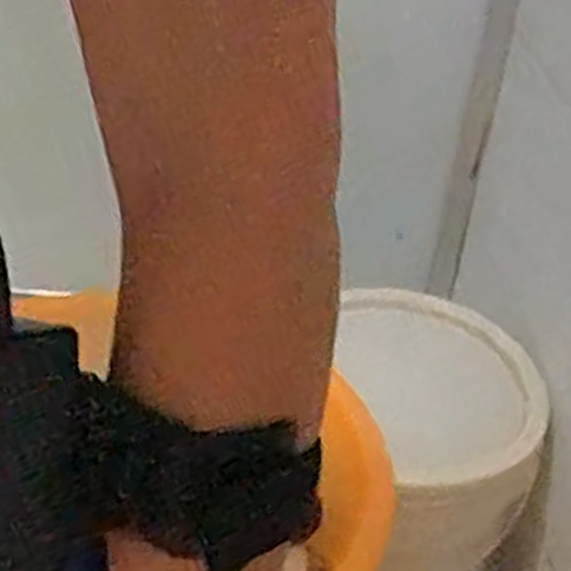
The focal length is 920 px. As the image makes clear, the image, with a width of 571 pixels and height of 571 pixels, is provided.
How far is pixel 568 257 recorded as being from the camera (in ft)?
2.496

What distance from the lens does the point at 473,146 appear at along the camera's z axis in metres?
1.014

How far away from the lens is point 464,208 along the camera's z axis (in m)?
1.032

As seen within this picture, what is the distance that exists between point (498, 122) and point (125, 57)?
0.786 metres

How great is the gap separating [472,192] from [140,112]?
0.816 meters

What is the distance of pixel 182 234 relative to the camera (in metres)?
0.250

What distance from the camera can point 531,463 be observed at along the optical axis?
0.710 m

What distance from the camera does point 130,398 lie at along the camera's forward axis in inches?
10.27

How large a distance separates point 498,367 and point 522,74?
328mm

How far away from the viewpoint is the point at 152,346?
256mm

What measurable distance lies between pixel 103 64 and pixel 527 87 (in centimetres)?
73.8

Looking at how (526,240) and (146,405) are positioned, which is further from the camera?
(526,240)

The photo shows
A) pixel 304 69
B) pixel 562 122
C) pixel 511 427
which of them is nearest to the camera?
pixel 304 69

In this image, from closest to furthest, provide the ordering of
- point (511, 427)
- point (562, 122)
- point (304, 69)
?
point (304, 69) → point (511, 427) → point (562, 122)

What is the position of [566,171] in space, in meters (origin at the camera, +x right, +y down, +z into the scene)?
(0.250, -0.102, 0.795)

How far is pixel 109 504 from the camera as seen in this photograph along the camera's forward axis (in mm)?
262

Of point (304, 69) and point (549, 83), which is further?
point (549, 83)

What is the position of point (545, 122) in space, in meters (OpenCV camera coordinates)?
(0.247, -0.156, 0.852)

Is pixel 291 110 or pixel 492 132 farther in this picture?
pixel 492 132

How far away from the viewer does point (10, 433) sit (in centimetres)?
25.2

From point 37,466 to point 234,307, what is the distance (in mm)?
66

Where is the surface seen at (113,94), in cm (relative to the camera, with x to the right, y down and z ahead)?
(-4.4, -5.0, 24.6)
